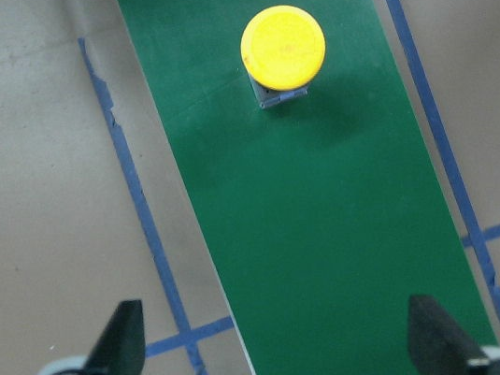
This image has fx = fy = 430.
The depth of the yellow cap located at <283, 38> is 218 mm.
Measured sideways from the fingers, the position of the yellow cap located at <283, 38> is 9 mm right.
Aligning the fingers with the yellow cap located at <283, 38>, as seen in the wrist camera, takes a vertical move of 107 mm up.
